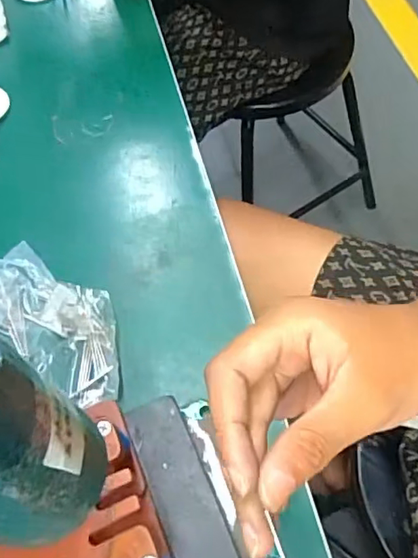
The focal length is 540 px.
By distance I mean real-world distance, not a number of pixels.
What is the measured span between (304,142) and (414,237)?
36.0 centimetres

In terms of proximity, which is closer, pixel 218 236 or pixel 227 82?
pixel 218 236

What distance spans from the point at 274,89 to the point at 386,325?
69.8 cm

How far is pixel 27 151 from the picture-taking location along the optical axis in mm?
497

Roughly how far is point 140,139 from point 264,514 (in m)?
0.364

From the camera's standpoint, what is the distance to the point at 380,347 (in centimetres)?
23.3

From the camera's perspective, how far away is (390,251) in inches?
22.85

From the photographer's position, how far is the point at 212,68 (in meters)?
0.809

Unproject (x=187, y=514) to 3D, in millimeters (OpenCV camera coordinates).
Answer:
(-11, 117, 272)

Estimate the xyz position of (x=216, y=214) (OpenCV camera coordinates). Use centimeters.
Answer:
(0.5, -5.1, 43.3)

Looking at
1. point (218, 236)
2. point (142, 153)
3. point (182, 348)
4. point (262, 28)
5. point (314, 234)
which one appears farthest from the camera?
point (262, 28)

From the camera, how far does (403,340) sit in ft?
0.782

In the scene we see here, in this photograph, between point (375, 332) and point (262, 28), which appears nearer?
point (375, 332)

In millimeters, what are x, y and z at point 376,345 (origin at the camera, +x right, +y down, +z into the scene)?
(71, 28, 233)

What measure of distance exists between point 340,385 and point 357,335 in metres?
0.023

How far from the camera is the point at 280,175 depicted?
1326 millimetres

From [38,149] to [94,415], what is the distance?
0.301 m

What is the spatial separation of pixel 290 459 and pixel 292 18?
72.4 cm

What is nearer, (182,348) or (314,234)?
(182,348)

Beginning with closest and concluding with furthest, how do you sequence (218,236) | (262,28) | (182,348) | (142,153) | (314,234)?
(182,348) → (218,236) → (142,153) → (314,234) → (262,28)

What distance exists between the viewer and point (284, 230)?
60.6 centimetres

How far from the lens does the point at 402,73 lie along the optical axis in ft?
4.682

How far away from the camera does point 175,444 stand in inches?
11.43
